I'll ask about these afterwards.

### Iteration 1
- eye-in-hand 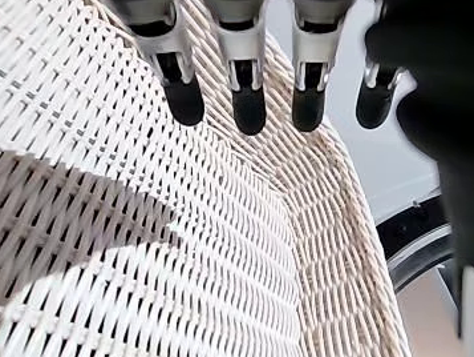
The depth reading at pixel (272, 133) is 301 mm.
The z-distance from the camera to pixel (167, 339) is 163 mm.

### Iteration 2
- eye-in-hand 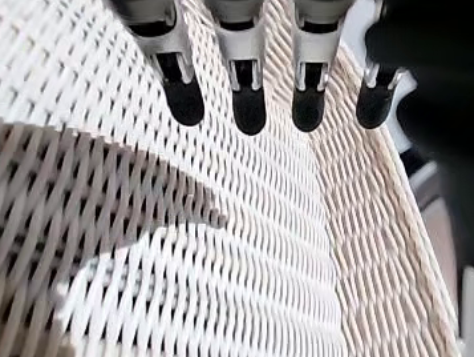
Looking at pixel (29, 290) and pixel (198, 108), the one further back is pixel (198, 108).
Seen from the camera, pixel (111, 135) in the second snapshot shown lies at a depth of 169 mm.
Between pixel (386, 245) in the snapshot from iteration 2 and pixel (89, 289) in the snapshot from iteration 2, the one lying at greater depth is pixel (386, 245) in the snapshot from iteration 2.
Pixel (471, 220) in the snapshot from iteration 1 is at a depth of 58 mm.
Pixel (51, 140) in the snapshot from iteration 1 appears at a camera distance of 167 mm.
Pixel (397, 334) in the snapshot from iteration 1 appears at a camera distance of 231 mm.
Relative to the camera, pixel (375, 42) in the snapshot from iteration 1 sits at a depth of 63 mm.
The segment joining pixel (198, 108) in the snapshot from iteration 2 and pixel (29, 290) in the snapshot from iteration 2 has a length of 75 mm.
